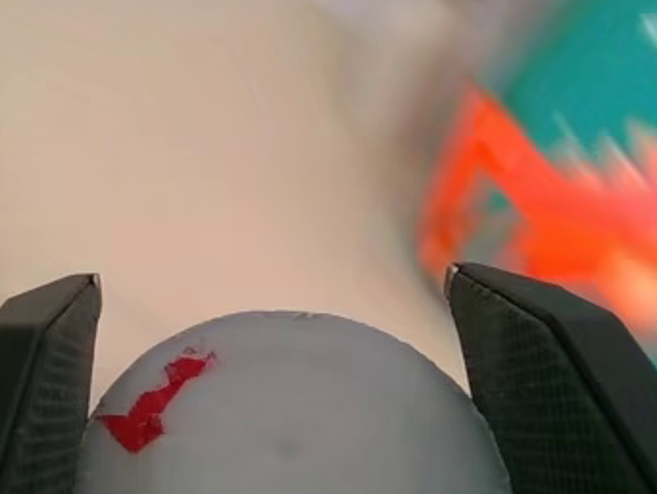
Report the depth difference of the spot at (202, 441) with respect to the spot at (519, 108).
-35.5 cm.
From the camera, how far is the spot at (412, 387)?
9.0 cm.
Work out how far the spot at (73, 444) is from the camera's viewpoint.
8.2 cm.
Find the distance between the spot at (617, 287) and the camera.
44.3 cm.
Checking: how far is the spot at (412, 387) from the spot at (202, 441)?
2.5 cm.
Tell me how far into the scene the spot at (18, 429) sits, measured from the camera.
6.4 cm.
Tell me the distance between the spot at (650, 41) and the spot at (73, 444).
41.1 cm.
